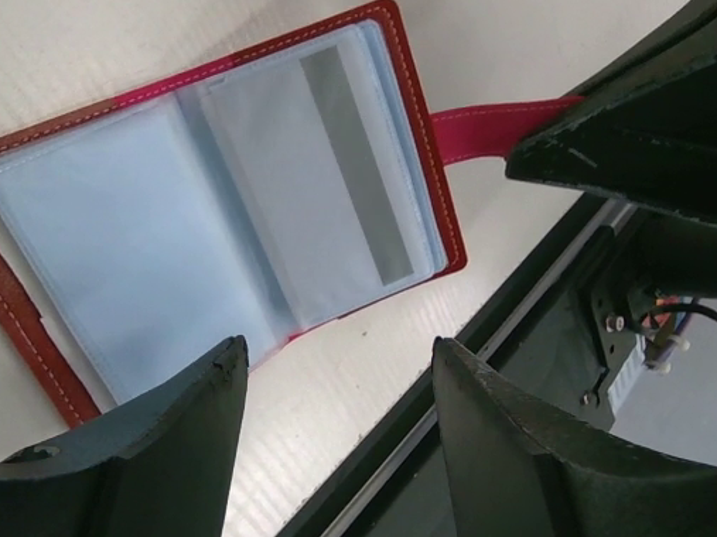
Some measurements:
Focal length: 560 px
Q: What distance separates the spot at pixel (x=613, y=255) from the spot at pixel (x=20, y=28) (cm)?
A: ~34.9 cm.
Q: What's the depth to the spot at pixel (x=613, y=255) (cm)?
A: ~37.4 cm.
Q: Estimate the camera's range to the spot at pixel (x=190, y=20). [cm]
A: ~18.2 cm.
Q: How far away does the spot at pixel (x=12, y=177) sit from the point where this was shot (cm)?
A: ~14.4 cm.
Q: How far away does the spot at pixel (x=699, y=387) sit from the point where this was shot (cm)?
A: ~53.2 cm.
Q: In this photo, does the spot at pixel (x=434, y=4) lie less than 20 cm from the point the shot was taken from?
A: No.
